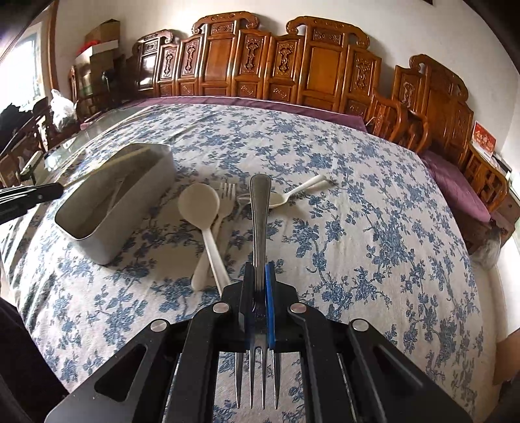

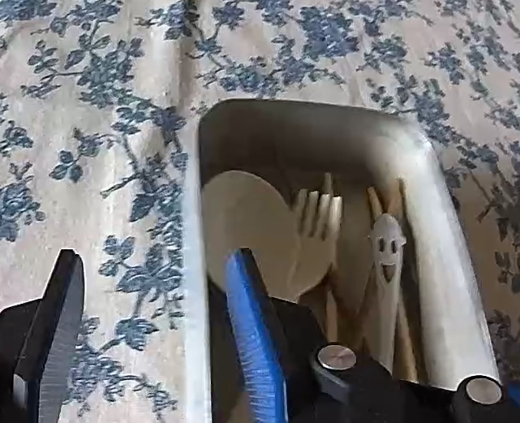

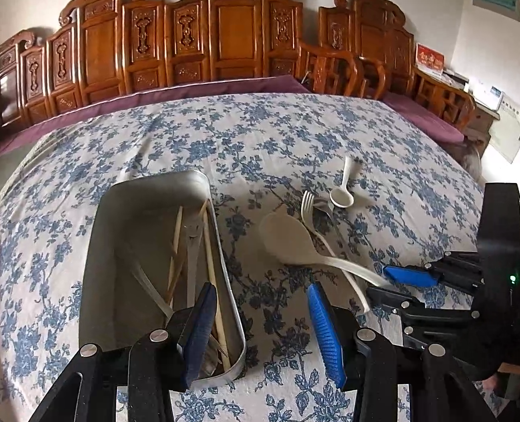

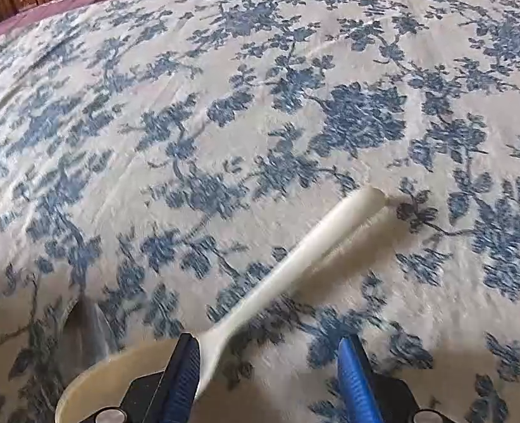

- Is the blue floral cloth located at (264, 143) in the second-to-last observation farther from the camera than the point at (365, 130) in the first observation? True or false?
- false
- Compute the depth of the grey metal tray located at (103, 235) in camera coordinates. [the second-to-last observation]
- 21.1 cm
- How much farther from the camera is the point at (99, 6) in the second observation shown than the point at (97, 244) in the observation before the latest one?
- 12.5 cm
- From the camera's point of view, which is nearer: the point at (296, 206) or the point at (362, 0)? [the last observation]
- the point at (296, 206)
